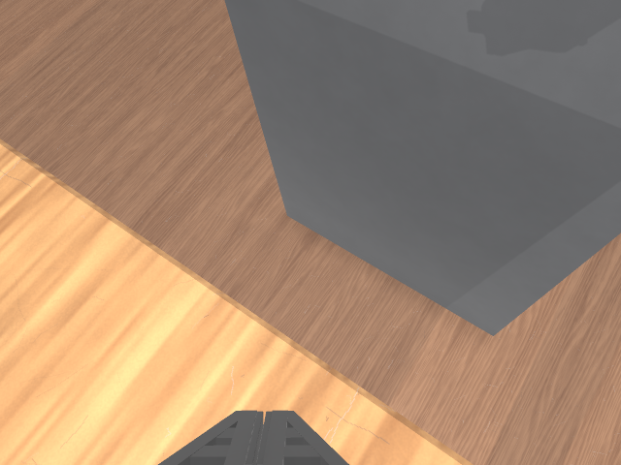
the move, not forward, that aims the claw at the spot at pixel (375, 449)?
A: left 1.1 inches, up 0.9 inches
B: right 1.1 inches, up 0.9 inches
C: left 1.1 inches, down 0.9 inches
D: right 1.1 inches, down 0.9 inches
D

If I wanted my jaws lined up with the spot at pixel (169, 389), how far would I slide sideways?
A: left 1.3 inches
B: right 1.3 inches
A

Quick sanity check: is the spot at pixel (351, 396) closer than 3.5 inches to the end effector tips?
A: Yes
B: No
A

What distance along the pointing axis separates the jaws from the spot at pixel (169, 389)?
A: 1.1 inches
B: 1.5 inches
B

